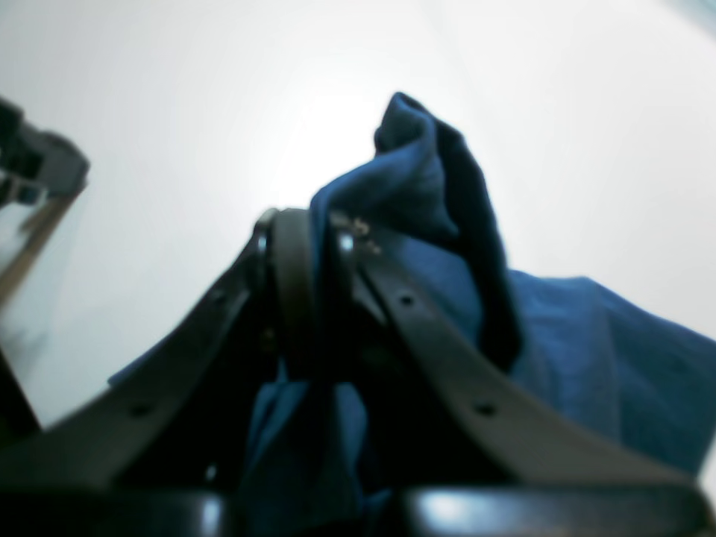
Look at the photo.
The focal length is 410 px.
Report the point-to-point distance between the blue t-shirt at (584, 358) and the point at (130, 230). Answer in centimetres. Roughly is fine. Write numbers in words.
Twenty-six centimetres
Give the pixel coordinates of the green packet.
Not in the image
